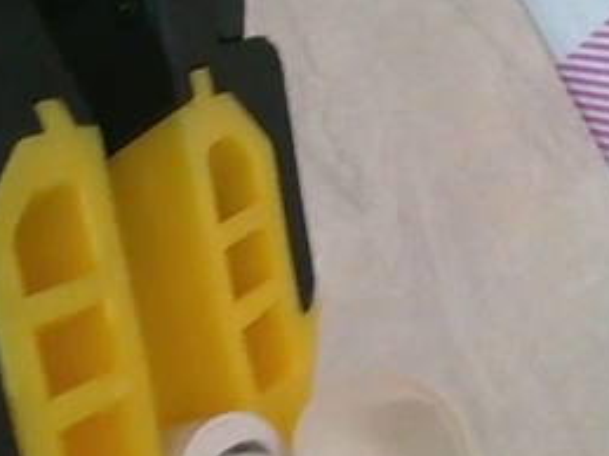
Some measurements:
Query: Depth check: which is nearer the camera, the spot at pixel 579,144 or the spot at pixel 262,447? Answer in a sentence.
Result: Of the two, the spot at pixel 579,144 and the spot at pixel 262,447, the one nearest the camera is the spot at pixel 262,447.
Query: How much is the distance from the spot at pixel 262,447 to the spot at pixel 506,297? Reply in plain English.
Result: Straight-line distance, the spot at pixel 262,447 to the spot at pixel 506,297: 46.9 cm.
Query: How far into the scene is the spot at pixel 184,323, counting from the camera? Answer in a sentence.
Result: The spot at pixel 184,323 sits 11.6 cm from the camera.
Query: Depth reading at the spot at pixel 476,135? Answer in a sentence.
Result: The distance from the camera to the spot at pixel 476,135 is 63.7 cm.
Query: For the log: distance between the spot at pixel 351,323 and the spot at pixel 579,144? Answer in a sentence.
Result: The 3D distance between the spot at pixel 351,323 and the spot at pixel 579,144 comes to 28.1 cm.
